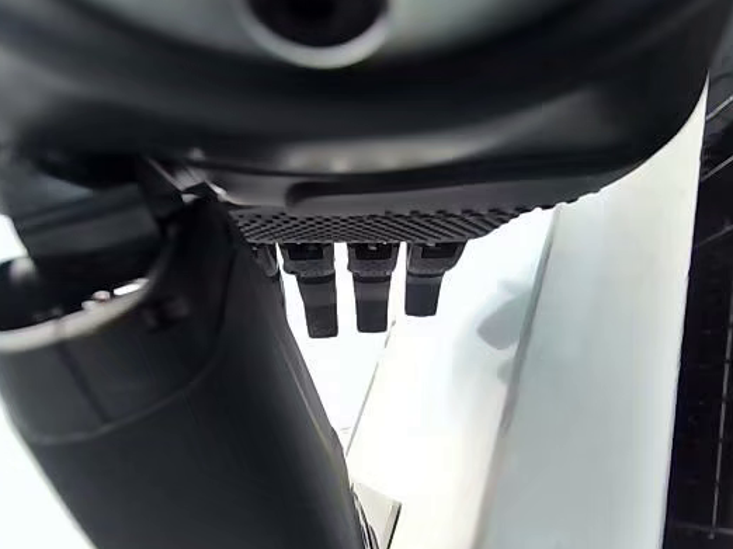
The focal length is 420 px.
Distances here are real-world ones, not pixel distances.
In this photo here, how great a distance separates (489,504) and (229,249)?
0.091 meters

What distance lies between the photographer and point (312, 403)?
7.7 cm

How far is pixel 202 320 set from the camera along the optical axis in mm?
56

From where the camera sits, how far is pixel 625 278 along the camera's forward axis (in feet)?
0.422

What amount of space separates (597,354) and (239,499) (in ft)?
0.340

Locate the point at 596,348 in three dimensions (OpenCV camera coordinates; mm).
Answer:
(66, 21, 122)

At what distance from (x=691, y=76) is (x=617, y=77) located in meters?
0.012

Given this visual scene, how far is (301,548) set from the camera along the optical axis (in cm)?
7.0

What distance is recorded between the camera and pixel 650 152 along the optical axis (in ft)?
0.206

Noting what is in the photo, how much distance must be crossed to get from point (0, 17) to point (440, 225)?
3.10 inches

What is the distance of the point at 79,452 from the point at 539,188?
0.075m

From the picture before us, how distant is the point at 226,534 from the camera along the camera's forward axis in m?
0.063

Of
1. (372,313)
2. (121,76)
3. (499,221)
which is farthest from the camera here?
(372,313)

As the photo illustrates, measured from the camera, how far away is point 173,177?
0.185 feet

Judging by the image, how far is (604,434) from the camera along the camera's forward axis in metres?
0.114

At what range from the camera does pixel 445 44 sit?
0.046m

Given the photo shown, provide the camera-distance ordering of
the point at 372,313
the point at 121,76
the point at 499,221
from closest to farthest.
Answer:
the point at 121,76 → the point at 499,221 → the point at 372,313

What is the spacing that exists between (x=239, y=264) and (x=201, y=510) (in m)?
0.036

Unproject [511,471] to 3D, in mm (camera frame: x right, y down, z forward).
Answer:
(38, 51, 109)

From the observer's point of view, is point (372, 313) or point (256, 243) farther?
point (372, 313)

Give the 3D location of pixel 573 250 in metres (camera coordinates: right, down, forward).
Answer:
(0.064, -0.007, 0.133)

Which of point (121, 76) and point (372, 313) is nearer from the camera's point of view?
point (121, 76)

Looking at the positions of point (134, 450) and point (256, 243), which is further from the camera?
point (256, 243)
